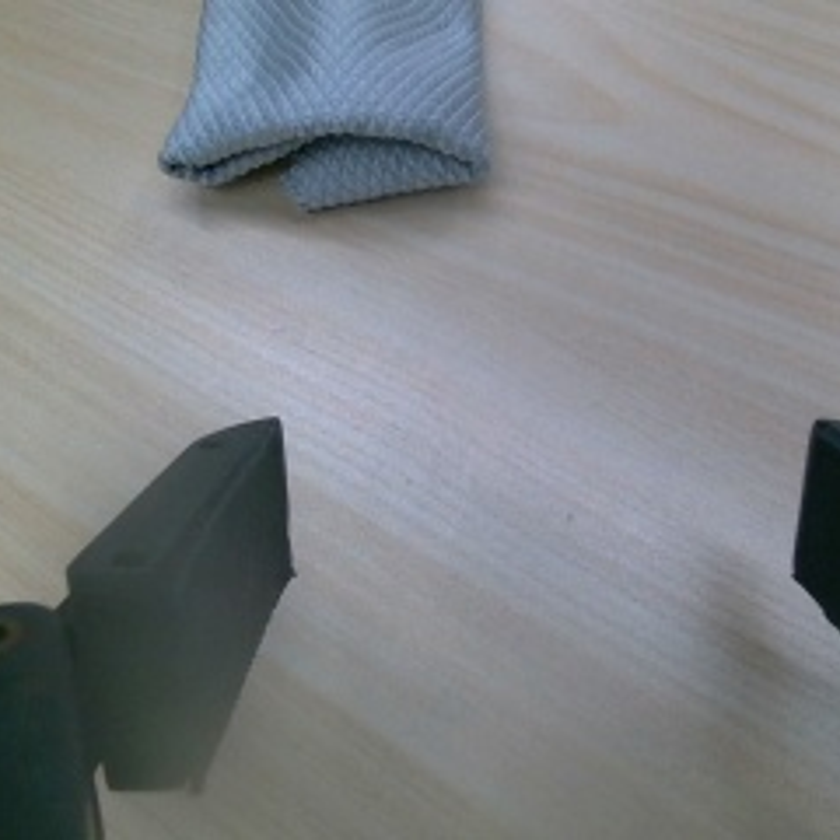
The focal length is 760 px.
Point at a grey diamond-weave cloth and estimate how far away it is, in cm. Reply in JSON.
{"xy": [337, 85], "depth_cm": 15.0}
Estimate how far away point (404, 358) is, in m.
0.15
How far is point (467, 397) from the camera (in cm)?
14.2
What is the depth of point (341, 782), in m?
0.12
